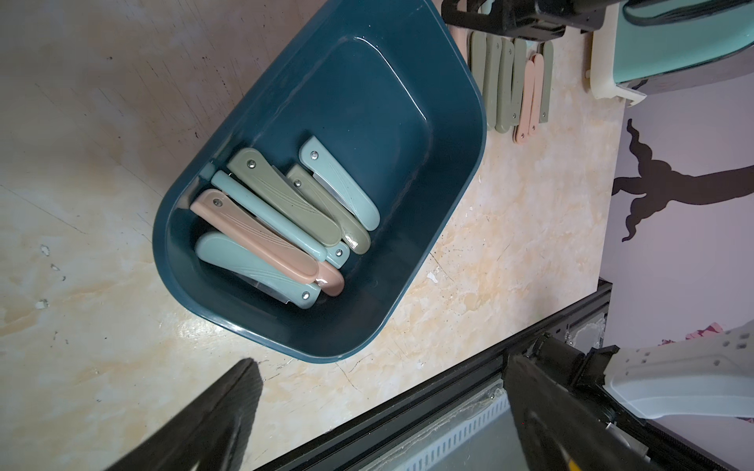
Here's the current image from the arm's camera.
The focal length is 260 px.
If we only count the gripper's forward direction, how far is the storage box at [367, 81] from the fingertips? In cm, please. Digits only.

20.2

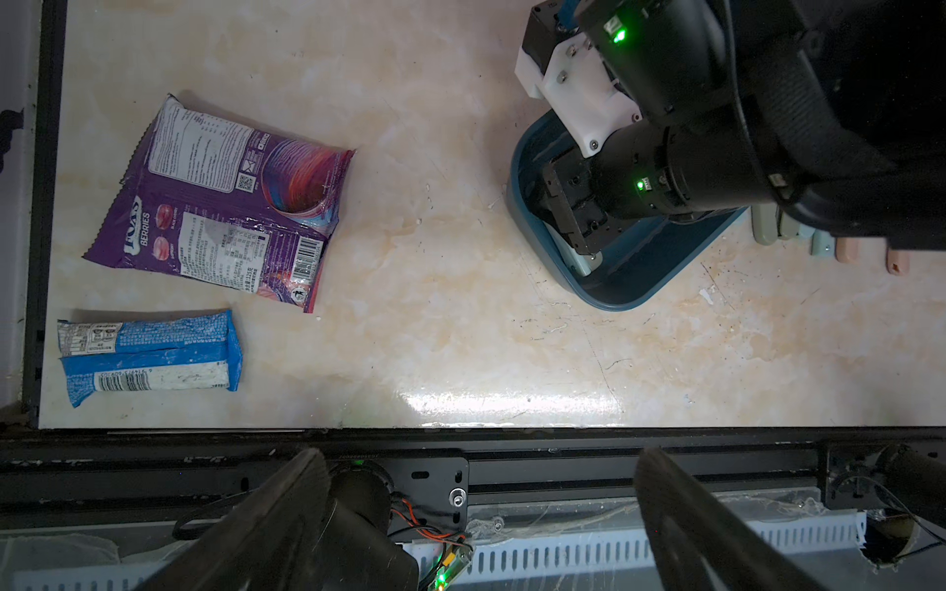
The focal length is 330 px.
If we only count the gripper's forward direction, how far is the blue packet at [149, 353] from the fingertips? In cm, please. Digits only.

14.4

